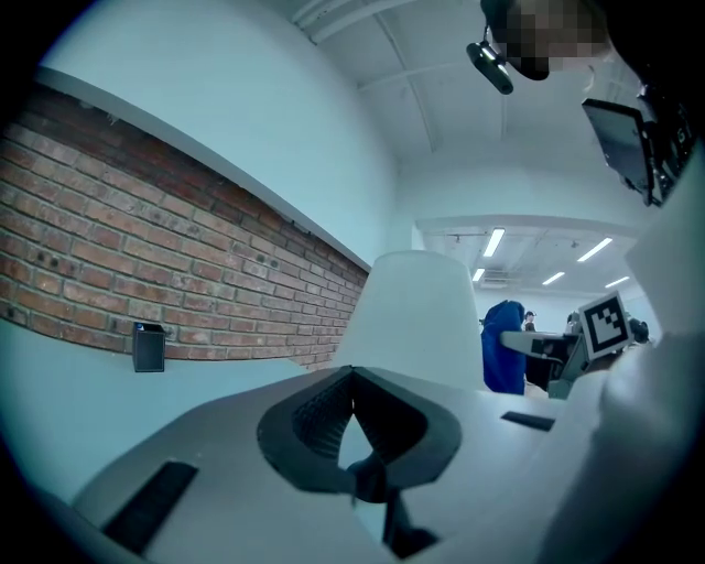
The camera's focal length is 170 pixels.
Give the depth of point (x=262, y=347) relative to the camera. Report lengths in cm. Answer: 68.8
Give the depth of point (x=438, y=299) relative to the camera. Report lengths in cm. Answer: 16.9
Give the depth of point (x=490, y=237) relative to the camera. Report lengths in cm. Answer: 274.8
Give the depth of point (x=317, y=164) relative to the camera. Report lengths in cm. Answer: 75.7
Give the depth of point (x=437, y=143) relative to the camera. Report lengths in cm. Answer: 175.1
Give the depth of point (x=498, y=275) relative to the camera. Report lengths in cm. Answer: 440.6
